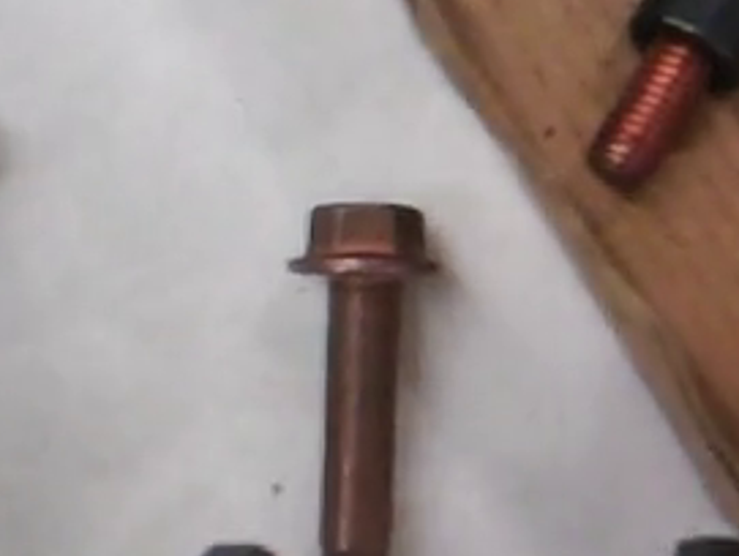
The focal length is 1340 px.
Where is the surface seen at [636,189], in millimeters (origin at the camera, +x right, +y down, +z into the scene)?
(37, -12, 181)

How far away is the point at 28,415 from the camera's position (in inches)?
7.31

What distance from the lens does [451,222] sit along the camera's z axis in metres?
0.187

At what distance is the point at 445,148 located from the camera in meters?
0.188

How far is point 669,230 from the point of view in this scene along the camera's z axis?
185mm

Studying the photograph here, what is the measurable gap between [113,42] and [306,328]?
0.048 m

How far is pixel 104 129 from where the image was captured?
0.189 m

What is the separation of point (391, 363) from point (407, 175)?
0.093 ft

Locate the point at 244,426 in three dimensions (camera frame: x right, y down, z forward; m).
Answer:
(-0.017, 0.020, 0.185)

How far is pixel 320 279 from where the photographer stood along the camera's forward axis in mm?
187

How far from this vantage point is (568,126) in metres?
0.187

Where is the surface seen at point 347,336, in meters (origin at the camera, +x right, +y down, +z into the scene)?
(-0.003, 0.008, 0.175)

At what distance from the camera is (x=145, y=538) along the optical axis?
18.4 centimetres

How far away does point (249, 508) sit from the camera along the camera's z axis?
0.184 meters

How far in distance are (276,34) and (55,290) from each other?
0.153 ft

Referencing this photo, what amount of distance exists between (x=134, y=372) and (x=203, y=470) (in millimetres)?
16

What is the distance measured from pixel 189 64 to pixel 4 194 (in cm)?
3.1
